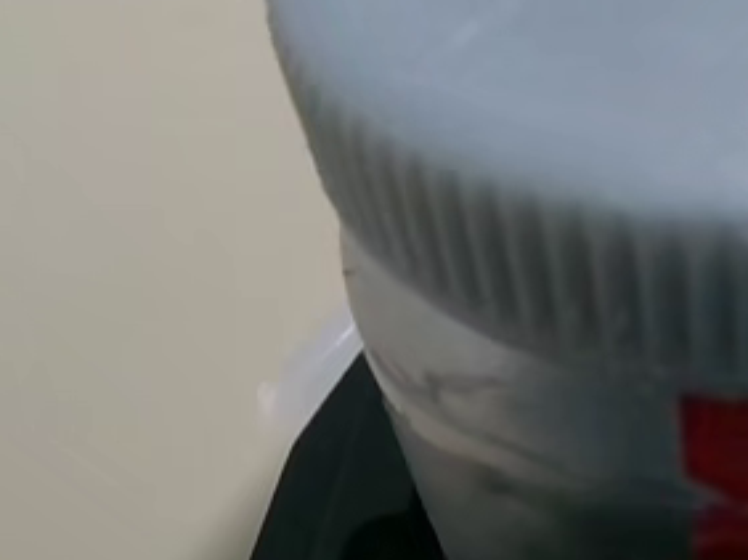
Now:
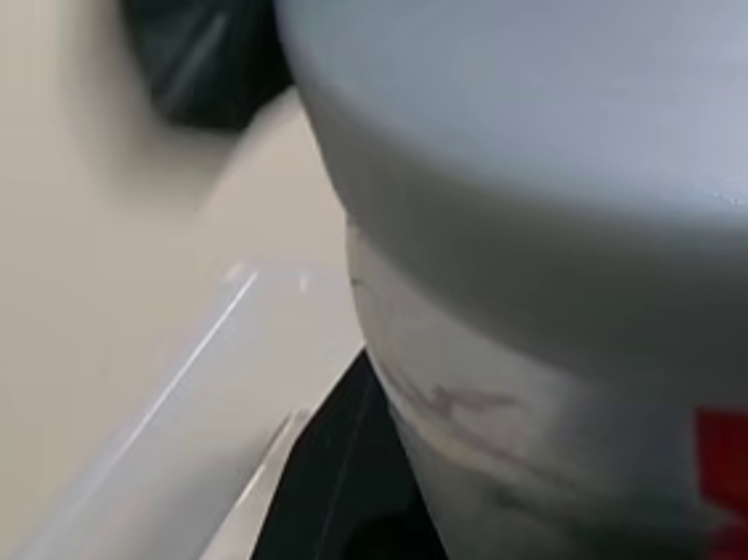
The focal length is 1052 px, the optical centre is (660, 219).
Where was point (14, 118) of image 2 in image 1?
out of view
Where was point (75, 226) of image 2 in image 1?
hidden
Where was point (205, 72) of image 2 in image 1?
moved
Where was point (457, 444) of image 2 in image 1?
on the gripper
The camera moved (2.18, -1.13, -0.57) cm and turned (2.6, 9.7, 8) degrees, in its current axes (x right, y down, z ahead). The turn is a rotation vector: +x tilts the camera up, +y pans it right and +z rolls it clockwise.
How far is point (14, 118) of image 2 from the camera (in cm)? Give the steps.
Same point in image 1: out of view, so can't triangulate
Depth ≈ 33.6 cm
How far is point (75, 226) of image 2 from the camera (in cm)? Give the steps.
Same point in image 1: hidden, so can't triangulate
Depth ≈ 30.1 cm
